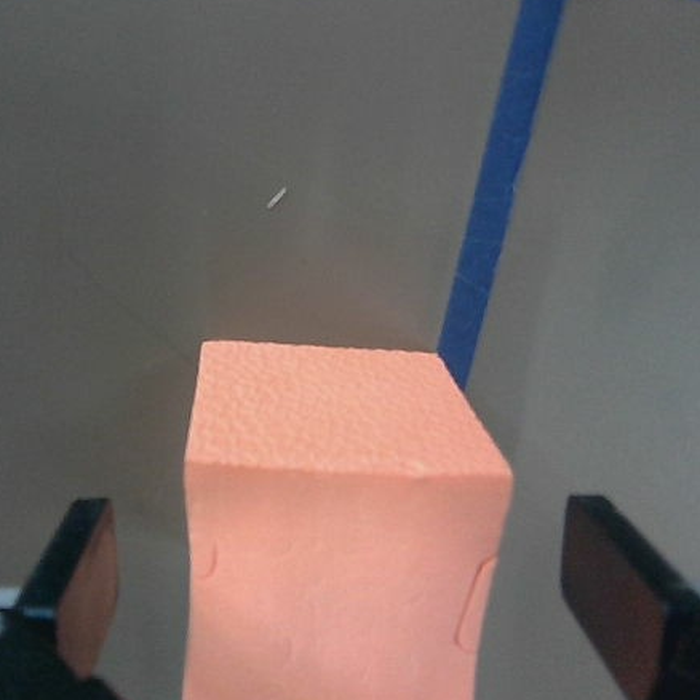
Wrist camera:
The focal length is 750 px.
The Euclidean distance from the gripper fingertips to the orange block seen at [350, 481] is 3.0 cm.
